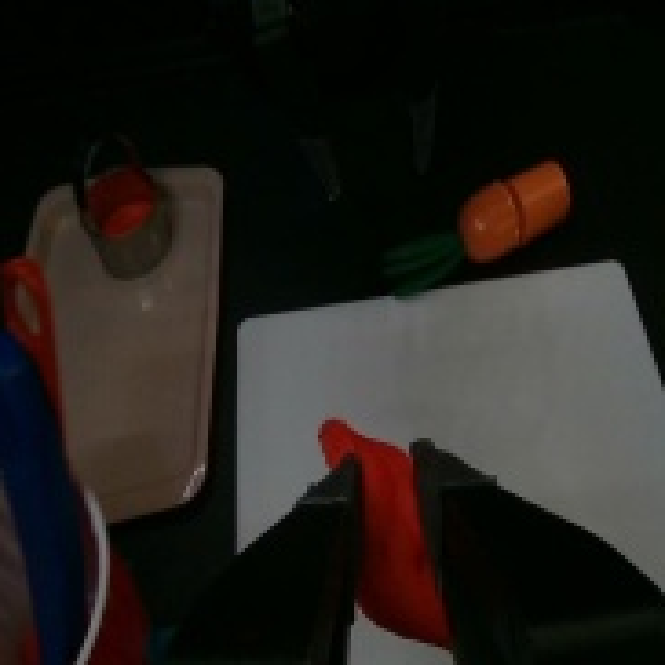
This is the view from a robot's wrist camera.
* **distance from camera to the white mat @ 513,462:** 0.326 metres
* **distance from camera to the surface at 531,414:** 0.336 metres
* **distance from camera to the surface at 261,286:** 0.396 metres
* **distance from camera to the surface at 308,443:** 0.347 metres
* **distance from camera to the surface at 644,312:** 0.355 metres
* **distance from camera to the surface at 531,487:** 0.319 metres
